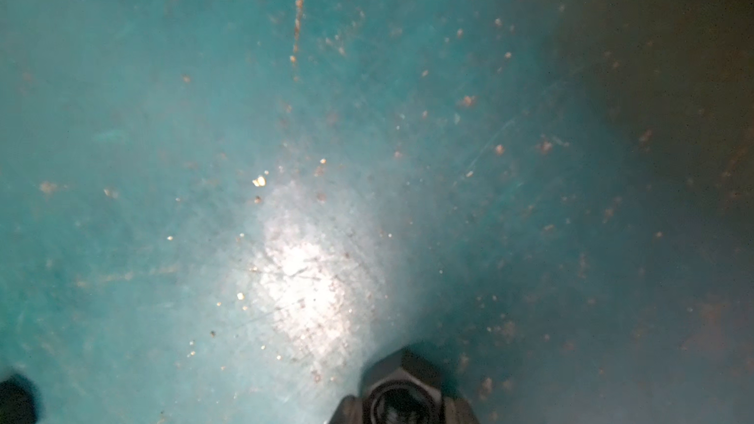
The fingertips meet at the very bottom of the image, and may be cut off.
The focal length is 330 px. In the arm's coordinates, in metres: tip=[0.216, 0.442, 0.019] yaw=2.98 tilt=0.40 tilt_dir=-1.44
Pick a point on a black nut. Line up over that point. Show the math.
Black nut: at (401, 423)
Where the gripper would land: (396, 419)
Gap right in the image ≈ 0.003 m
Gap up in the image ≈ 0.002 m
Image right, in the arm's axes = (cos(yaw), sin(yaw)) = (cos(2.98), sin(2.98)) = (-0.987, 0.161)
Image up, in the arm's axes = (-sin(yaw), cos(yaw)) = (-0.161, -0.987)
Move = gap right × image right + gap up × image up = 0.003 × (-0.987, 0.161) + 0.002 × (-0.161, -0.987) = (-0.003, -0.001) m
Target = tip + move = (0.216, 0.442) + (-0.003, -0.001) = (0.213, 0.441) m
Length of the move = √((-0.003)² + (-0.001)²) = 0.003 m
Already lined up (within 0.02 m)? 0.003 < 0.02, so yes
